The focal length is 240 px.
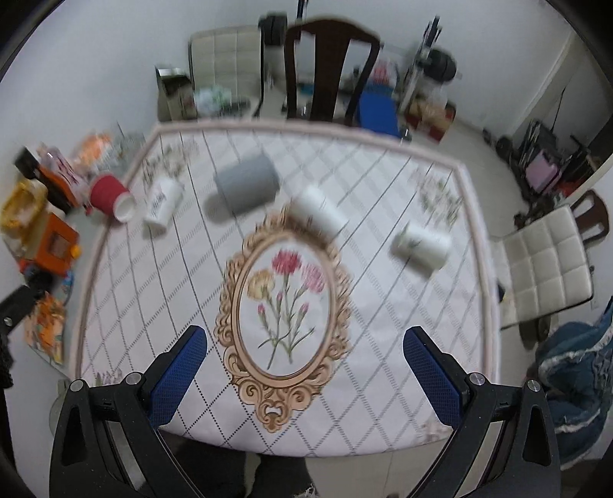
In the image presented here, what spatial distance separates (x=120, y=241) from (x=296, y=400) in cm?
45.3

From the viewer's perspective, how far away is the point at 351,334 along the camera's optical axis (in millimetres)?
360

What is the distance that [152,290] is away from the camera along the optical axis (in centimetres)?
35.5

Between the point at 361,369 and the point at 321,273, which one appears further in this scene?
the point at 321,273

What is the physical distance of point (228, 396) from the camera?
30.8 cm

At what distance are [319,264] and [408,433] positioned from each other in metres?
0.346

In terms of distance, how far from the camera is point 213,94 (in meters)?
0.894

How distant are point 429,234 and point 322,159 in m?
0.280

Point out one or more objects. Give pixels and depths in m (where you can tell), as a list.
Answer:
- white padded chair (544, 268)
- flowered tablecloth (383, 345): 0.357 m
- red cup (109, 195): 0.346 m
- white printed cup (163, 203): 0.363 m
- grey cup (247, 184): 0.370 m
- dark wooden chair (331, 69): 0.812 m

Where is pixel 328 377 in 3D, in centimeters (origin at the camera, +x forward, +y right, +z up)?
(33.3, 3.6, -18.1)

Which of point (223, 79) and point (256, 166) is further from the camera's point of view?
point (223, 79)

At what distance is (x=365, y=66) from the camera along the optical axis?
0.794m

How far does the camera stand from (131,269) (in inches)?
14.34

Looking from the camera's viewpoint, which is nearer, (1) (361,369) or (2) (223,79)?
(1) (361,369)

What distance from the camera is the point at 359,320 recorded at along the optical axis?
0.370 m

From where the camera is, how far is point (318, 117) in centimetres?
103.5

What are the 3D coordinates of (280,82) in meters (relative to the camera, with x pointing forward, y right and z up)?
(1.757, -0.230, 1.678)

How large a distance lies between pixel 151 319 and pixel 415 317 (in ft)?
1.518
